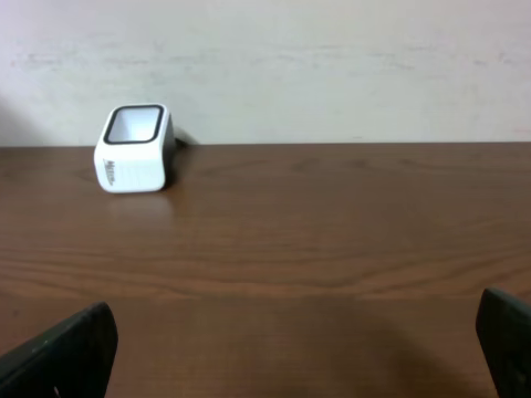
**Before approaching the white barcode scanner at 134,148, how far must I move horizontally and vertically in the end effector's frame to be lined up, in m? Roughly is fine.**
Move 0.20 m left and 0.06 m down.

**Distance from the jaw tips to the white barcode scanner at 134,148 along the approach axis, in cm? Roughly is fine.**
Looks like 37 cm.

